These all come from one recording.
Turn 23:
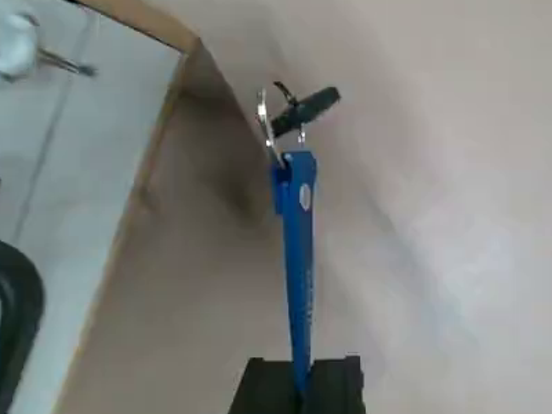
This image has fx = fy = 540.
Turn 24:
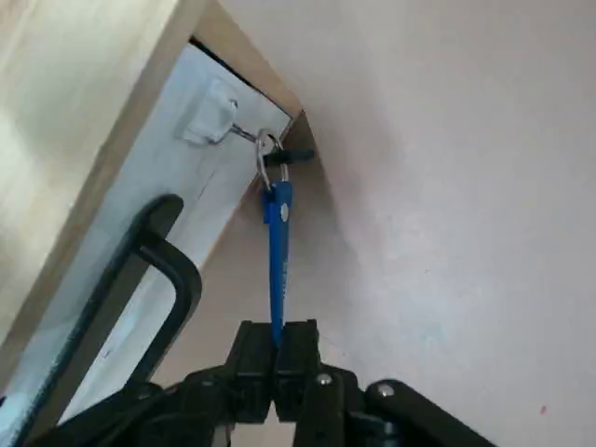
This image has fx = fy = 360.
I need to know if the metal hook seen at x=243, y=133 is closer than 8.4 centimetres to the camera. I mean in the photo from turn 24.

no

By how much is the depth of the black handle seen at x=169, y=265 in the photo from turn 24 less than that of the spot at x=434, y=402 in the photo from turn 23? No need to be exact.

17 centimetres

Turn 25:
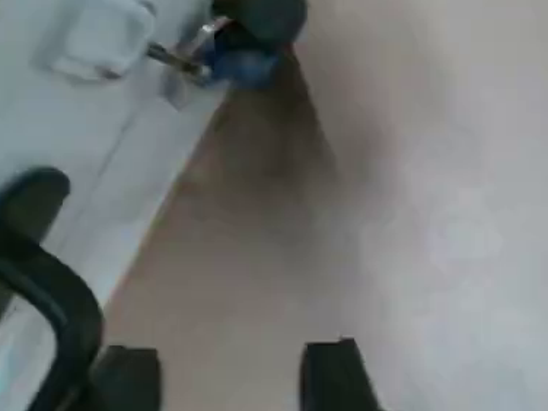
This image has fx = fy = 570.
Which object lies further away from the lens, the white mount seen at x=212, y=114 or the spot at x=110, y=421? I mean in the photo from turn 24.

the white mount seen at x=212, y=114

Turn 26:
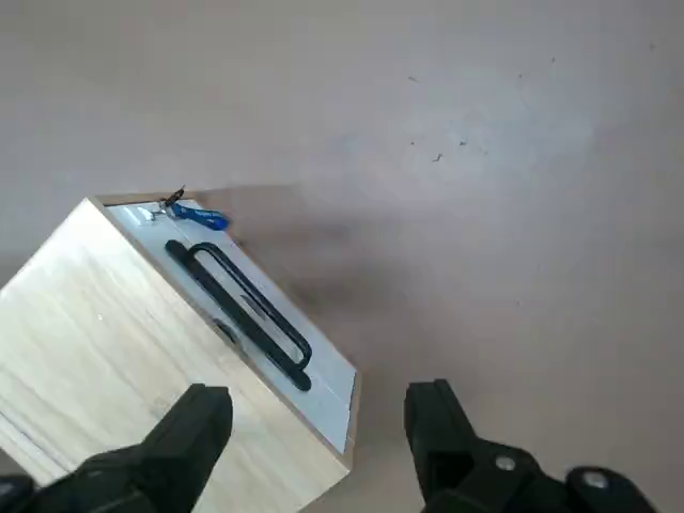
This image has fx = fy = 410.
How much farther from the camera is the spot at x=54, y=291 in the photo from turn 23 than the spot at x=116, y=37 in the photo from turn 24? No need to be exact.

18 centimetres

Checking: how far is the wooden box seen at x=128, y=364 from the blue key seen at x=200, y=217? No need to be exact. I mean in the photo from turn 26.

roughly 18 centimetres

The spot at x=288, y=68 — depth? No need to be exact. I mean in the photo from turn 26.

roughly 52 centimetres

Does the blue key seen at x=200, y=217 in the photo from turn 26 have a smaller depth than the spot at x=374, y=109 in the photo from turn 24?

no

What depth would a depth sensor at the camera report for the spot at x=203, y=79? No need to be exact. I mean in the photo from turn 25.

roughly 17 centimetres

